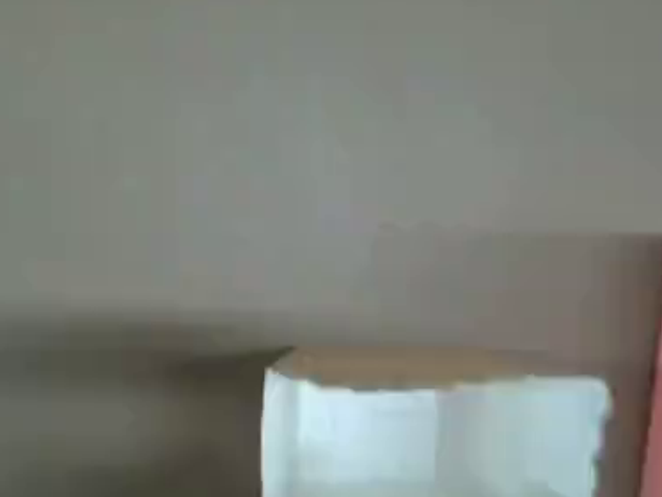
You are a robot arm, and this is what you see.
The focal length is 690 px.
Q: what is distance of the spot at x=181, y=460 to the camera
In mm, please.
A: 293
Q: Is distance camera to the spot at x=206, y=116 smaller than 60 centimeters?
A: Yep.
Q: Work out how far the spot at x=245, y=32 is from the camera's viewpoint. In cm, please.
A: 30.1
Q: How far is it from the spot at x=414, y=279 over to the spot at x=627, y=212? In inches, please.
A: 4.2
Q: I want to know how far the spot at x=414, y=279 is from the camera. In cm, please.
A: 31.0
